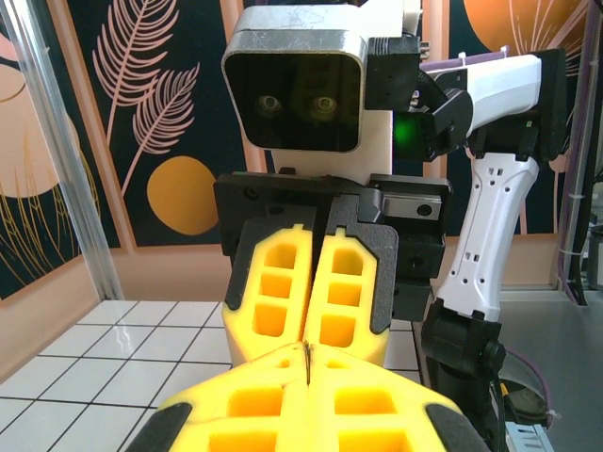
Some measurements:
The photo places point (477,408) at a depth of 45.1 centimetres.
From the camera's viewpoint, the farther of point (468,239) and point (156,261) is point (156,261).
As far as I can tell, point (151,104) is 76.2 centimetres from the camera.
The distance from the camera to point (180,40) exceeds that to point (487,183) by 27.1 centimetres.
